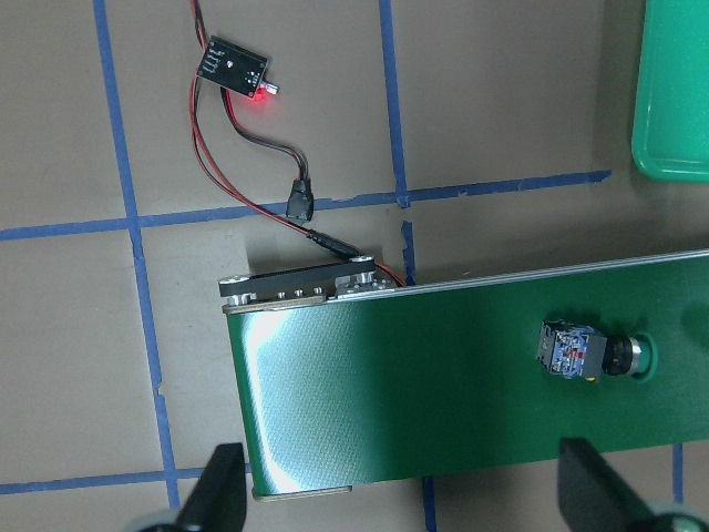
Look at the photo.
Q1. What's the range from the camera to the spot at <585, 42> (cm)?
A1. 43.9 centimeters.

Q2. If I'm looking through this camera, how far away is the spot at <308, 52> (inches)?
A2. 17.2 inches.

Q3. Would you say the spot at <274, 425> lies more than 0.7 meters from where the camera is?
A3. No.

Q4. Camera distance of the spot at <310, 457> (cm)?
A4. 40.6 centimeters.

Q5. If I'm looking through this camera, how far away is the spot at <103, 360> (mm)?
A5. 469 millimeters.

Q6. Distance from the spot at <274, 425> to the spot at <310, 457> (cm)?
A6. 3.9 centimeters.

